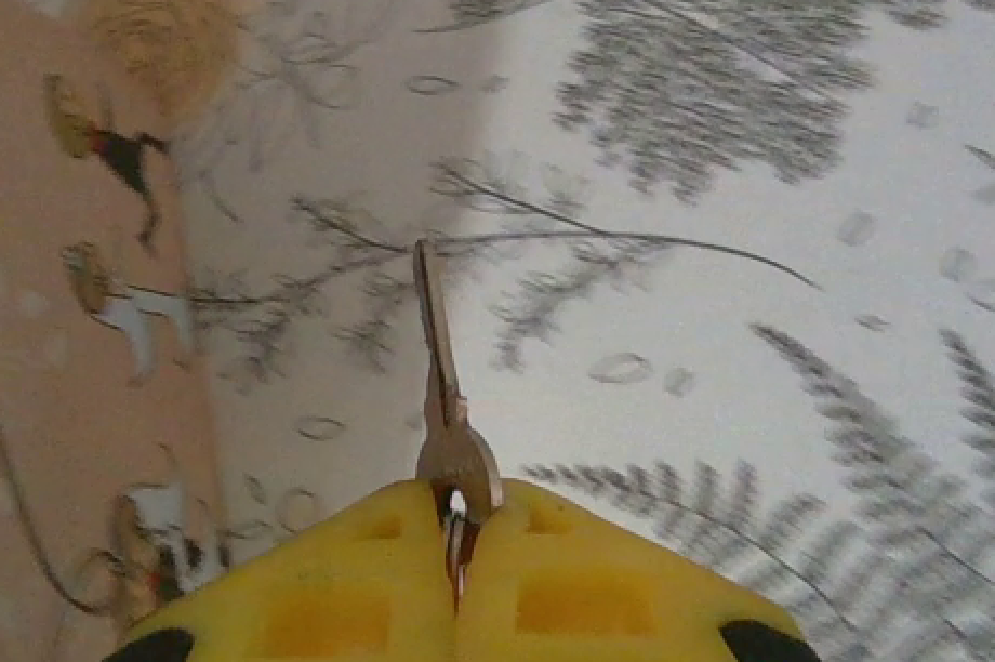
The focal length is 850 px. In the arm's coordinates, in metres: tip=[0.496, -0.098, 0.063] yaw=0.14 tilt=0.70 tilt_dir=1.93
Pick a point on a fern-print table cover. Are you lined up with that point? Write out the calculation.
Fern-print table cover: pixel (708, 9)
Going straight down, the gripper lands at: (504, 494)
Error right in the picture ≈ 0.040 m
Error up in the picture ≈ 0.080 m
Picture right, in the arm's axes = (cos(yaw), sin(yaw)) = (cos(0.14), sin(0.14)) = (0.990, 0.140)
Picture up, in the arm's axes = (-sin(yaw), cos(yaw)) = (-0.140, 0.990)
Move = error right · picture right + error up · picture up = 0.040 · (0.990, 0.140) + 0.080 · (-0.140, 0.990) = (0.028, 0.085) m
Target = tip + move = (0.496, -0.098) + (0.028, 0.085) = (0.524, -0.013) m
Distance to move = √(0.028² + 0.085²) = 0.089 m
Lined up (within 0.02 m)? 0.089 ≥ 0.02, so no
